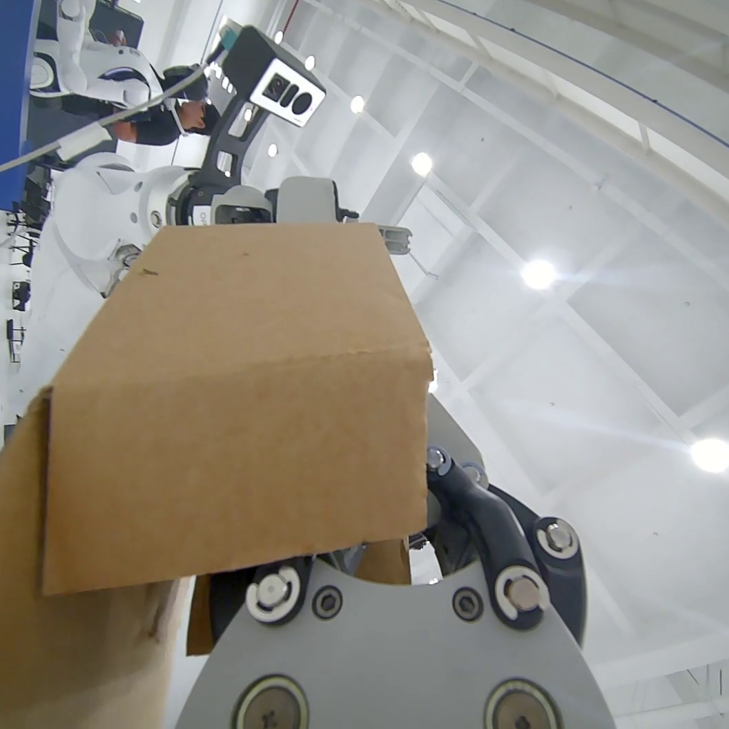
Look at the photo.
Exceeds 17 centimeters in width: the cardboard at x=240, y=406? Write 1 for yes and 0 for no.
0
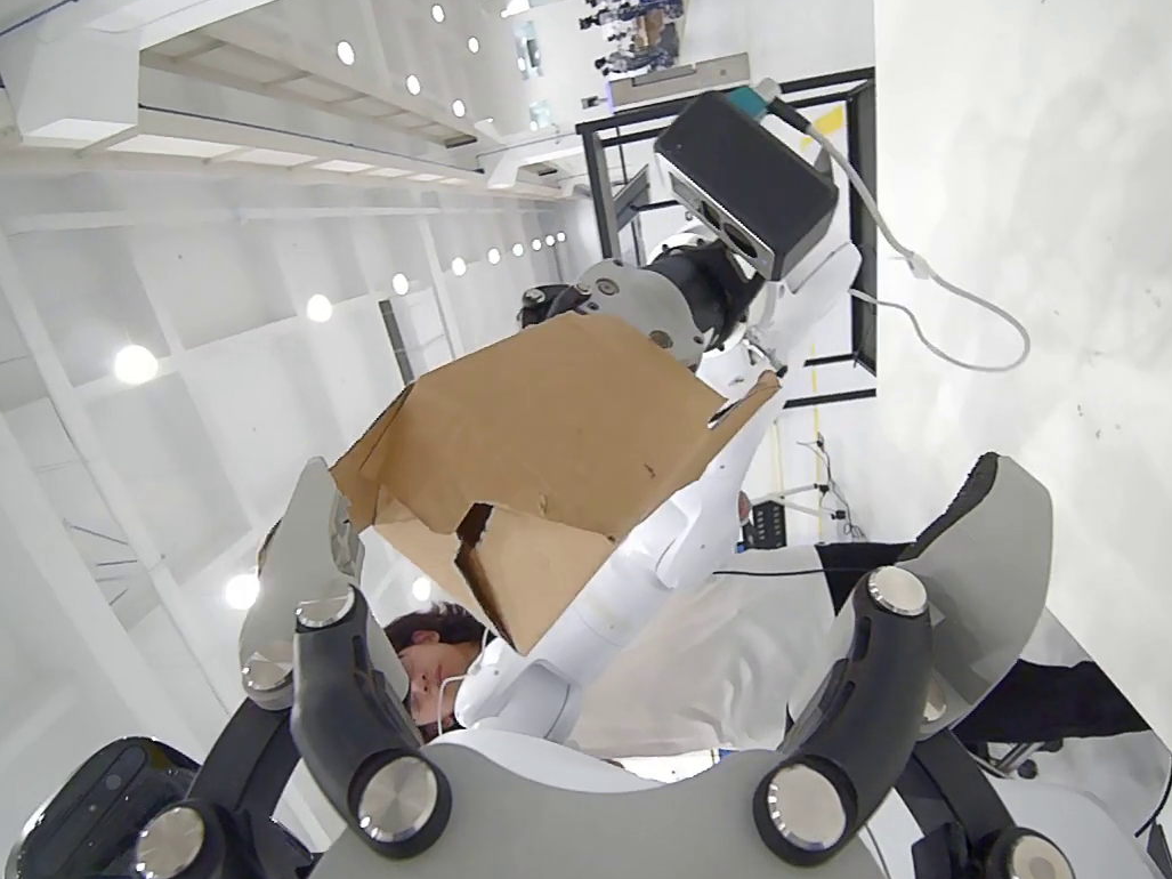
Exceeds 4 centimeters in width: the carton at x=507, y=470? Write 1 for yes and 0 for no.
1
